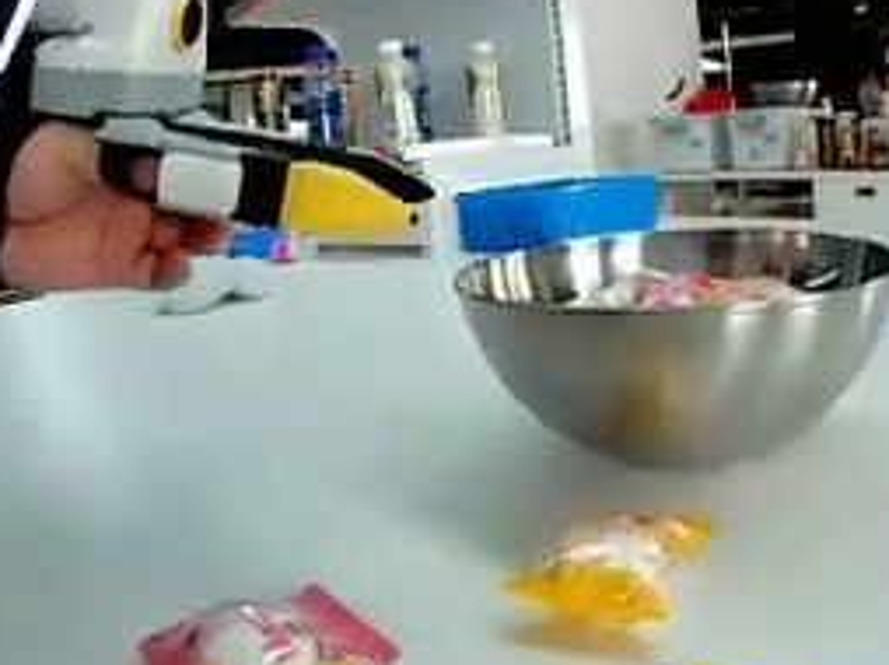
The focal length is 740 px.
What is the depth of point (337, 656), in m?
0.198
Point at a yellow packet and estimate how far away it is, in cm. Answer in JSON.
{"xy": [607, 561], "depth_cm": 22.2}
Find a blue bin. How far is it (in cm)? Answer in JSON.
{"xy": [544, 211], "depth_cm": 99.3}
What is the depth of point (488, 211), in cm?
105.4
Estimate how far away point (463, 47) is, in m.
1.344
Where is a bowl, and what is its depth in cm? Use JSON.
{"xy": [652, 386], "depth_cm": 25.4}
